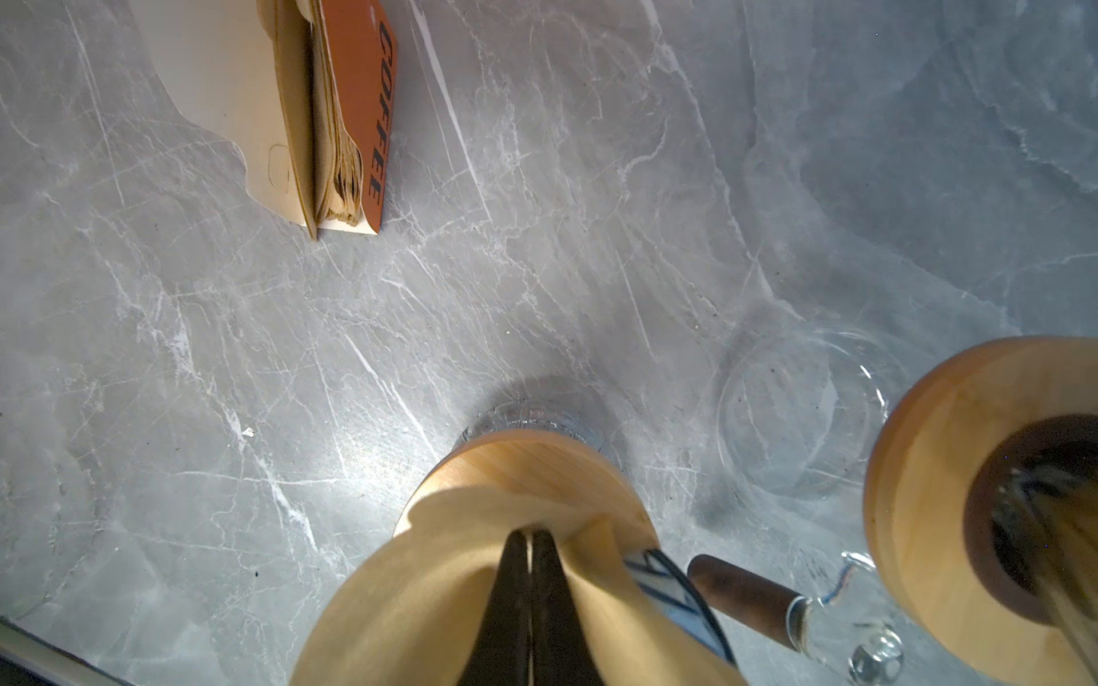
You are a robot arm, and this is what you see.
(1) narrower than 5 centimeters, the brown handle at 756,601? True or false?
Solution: true
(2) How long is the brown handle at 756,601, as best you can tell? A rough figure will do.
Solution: approximately 5 centimeters
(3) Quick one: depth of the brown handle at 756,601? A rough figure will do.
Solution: approximately 17 centimeters
